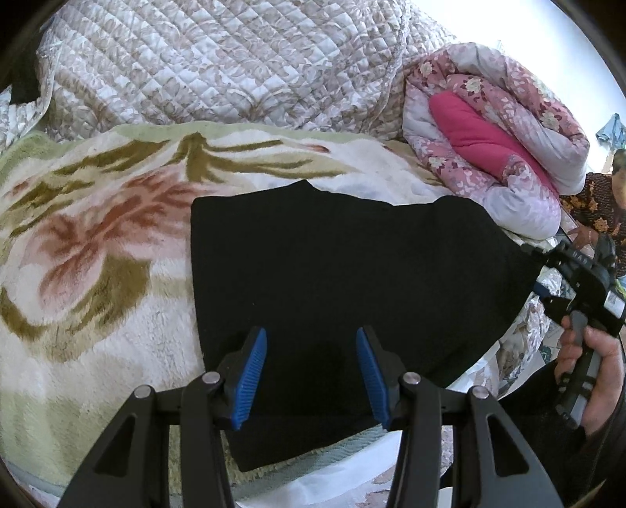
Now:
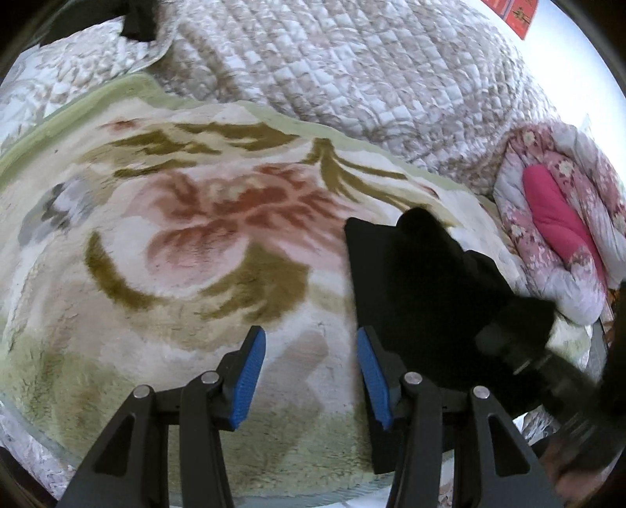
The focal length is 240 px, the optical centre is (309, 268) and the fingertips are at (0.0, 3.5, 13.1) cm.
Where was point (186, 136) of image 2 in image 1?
[63, 179]
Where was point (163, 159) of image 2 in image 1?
[46, 207]
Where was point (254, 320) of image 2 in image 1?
[103, 323]
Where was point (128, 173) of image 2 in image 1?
[19, 230]
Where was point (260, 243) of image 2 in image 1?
[112, 252]
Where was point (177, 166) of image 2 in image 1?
[56, 209]
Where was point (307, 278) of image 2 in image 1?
[148, 272]
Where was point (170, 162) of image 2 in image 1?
[50, 208]
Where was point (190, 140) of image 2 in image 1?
[67, 181]
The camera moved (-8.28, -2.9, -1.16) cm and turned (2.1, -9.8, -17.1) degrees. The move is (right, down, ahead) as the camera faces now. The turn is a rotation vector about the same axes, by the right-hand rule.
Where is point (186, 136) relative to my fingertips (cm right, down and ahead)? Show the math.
Same point in image 1: (63, 179)
Lens distortion: too large to triangulate
Depth by eye ≈ 21.6 cm
Right of the camera ≈ -13.9 cm
Down from the camera ≈ -14.9 cm
Offset = (right, down, depth) - fingertips = (-13.9, -14.9, 21.6) - (0.0, 3.5, 13.1) = (-13.9, -18.4, 8.5) cm
If I closed now, would that point be between the fingertips? no
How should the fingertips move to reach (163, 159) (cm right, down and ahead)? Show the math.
Same point in image 1: (46, 207)
Lens distortion: too large to triangulate
Depth by eye ≈ 18.8 cm
Right of the camera ≈ -14.4 cm
Down from the camera ≈ -10.8 cm
Offset = (right, down, depth) - fingertips = (-14.4, -10.8, 18.8) - (0.0, 3.5, 13.1) = (-14.4, -14.3, 5.7) cm
If I closed now, would that point be between the fingertips? no
